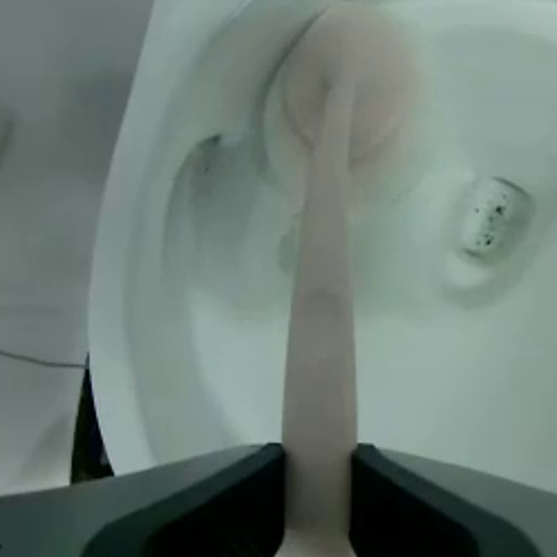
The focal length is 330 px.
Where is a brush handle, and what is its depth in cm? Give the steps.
Pixel: (318, 397)
Edges: (288, 375), (355, 376)
Apparent size = √((355 - 288)² + (376 - 375)²) = 67 px
Real size ≈ 2.2 cm
Distance from the camera = focal length · real size / apparent size = 330 · 2.2 / 67 = 10.8 cm
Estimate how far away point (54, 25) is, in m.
0.37
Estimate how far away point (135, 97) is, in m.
0.16
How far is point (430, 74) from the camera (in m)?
0.19
